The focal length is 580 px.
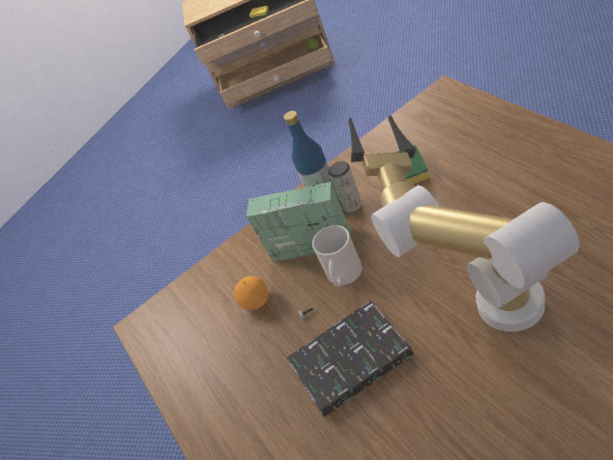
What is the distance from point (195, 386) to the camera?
4.174 ft

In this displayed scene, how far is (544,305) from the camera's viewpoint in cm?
111.6

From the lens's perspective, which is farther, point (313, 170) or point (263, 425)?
point (313, 170)

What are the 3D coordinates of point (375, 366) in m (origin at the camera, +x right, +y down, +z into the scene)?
(0.136, 0.268, 1.131)

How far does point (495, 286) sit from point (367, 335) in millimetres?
287

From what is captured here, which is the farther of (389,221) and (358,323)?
(358,323)

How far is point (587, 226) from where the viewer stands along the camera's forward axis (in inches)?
48.02

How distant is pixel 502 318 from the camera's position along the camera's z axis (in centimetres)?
110.5

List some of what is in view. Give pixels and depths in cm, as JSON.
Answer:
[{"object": "mug", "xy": [338, 261], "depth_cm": 126.4}, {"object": "book", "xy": [349, 358], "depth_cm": 116.3}, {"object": "box", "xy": [294, 219], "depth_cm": 132.7}, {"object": "can", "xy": [345, 186], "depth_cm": 140.2}]

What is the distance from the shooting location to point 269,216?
1324 millimetres

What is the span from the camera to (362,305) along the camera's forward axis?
50.04 inches

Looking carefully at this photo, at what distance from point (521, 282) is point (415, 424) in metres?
0.345

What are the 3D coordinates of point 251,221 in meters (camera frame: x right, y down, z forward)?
(-0.126, -0.019, 1.339)

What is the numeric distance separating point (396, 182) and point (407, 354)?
0.340 metres

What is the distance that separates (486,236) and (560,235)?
0.111m

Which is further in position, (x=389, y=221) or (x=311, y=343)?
(x=311, y=343)

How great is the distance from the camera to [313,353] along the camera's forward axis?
3.928 ft

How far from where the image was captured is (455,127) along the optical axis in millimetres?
1554
